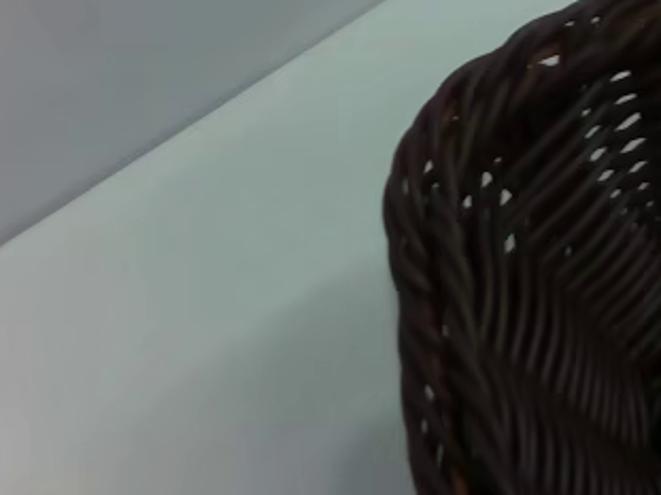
As seen in the photo, which lies farther from the camera: the spot at pixel 375,453 or the spot at pixel 175,166? Reply in plain English. Looking at the spot at pixel 375,453 and the spot at pixel 175,166, the one further back is the spot at pixel 175,166.
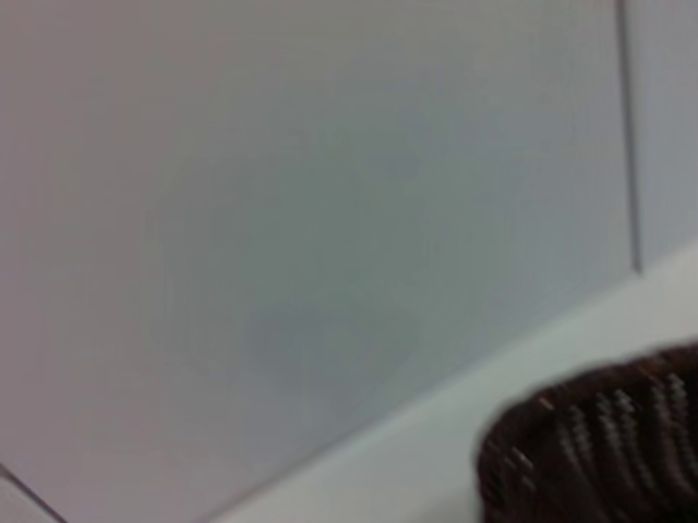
As seen in the photo, which lies farther from the camera: the spot at pixel 476,189 or the spot at pixel 99,293? Reply in plain English. Looking at the spot at pixel 476,189 and the spot at pixel 99,293, the one further back is the spot at pixel 476,189.
